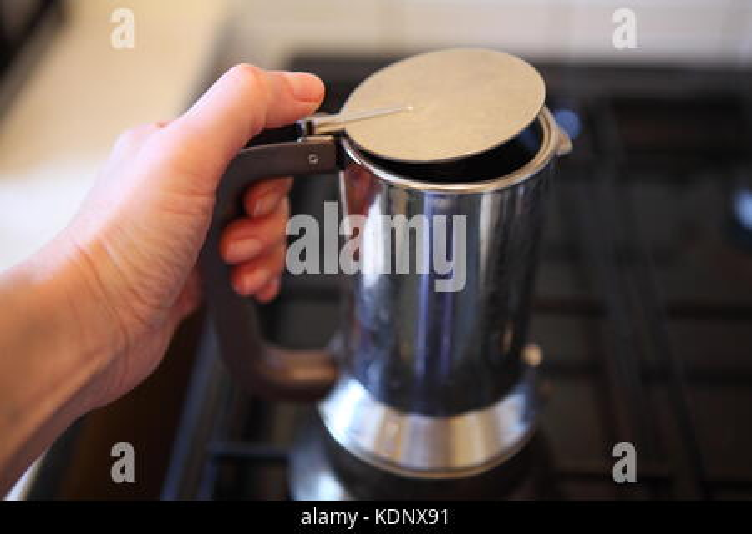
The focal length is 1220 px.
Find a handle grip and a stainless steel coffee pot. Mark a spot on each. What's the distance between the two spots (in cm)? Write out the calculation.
Handle grip: at (243, 311), depth ≈ 50.2 cm
Stainless steel coffee pot: at (410, 316), depth ≈ 46.6 cm
Difference in the image plane ≈ 6.8 cm
Depth difference = 50.2 - 46.6 = 3.6 cm
Distance = sqrt(difference in the image plane^2 + depth difference^2) = sqrt(6.8^2 + 3.6^2) = 7.7 cm
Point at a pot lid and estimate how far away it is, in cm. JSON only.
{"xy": [445, 105], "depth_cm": 44.8}
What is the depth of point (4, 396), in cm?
44.0
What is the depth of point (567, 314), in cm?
62.8
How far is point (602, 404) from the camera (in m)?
0.580
